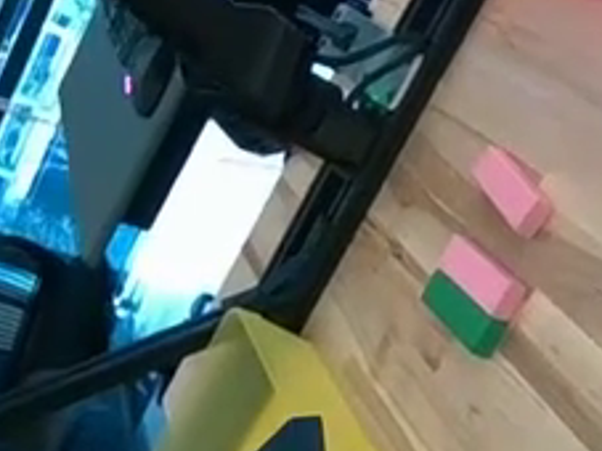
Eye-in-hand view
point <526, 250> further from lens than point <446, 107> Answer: no
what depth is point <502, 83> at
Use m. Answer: 0.595 m
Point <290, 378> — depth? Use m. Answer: 0.624 m
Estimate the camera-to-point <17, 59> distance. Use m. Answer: 3.072 m
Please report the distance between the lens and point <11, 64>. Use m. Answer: 3.077 m
